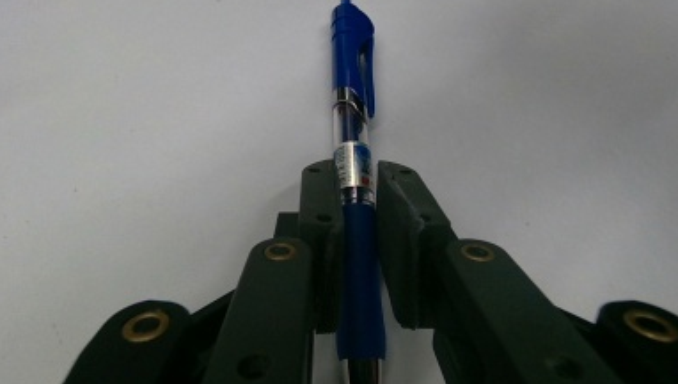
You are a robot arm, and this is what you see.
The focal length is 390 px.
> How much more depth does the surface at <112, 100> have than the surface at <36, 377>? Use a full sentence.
The extra depth of the surface at <112, 100> over the surface at <36, 377> is 40mm.
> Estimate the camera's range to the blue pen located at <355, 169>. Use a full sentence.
Relative to the camera, the blue pen located at <355, 169> sits at a depth of 102mm.
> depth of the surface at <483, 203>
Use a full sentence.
The depth at the surface at <483, 203> is 121mm.
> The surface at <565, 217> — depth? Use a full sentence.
The distance between the camera and the surface at <565, 217> comes out to 122mm.
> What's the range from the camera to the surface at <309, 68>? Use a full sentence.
In this image, the depth of the surface at <309, 68> is roughly 143mm.
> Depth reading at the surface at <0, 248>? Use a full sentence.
Seen from the camera, the surface at <0, 248> lies at a depth of 101mm.
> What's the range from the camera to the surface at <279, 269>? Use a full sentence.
Seen from the camera, the surface at <279, 269> lies at a depth of 67mm.
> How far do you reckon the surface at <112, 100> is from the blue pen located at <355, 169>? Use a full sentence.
The straight-line distance between the surface at <112, 100> and the blue pen located at <355, 169> is 89mm.
